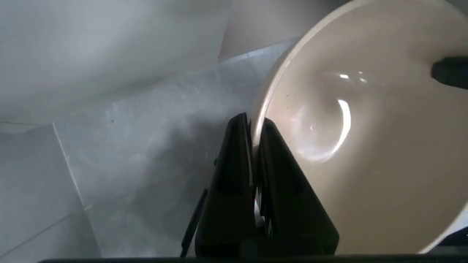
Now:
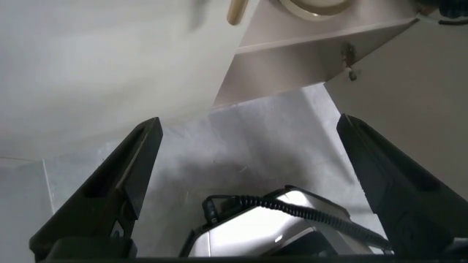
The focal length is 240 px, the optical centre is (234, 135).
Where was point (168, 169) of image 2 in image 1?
[179, 129]
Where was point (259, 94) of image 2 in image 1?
[272, 39]
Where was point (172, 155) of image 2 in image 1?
[182, 113]
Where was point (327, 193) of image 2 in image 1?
hidden
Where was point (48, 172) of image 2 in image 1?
[60, 136]
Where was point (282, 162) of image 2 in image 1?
hidden
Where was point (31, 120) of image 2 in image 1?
[9, 79]
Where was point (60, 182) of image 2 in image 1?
[73, 145]
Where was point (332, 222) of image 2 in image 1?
hidden
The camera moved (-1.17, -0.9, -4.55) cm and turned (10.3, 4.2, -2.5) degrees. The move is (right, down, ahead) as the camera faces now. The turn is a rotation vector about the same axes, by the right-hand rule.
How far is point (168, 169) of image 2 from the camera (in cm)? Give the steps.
Match in image 1: (179, 129)
Lens distortion: small
Without the rotation = (179, 129) rotated by (-10.3, -4.2, 2.5) degrees = (159, 170)
Shift in x = 159 - 168 = -9 px, too small to triangulate
Depth ≈ 69.8 cm
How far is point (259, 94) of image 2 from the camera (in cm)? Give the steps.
Match in image 1: (272, 39)
Lens distortion: small
Without the rotation = (272, 39) rotated by (-10.3, -4.2, 2.5) degrees = (256, 88)
Shift in y = 88 - 94 = -6 px, too small to triangulate
Depth ≈ 67.1 cm
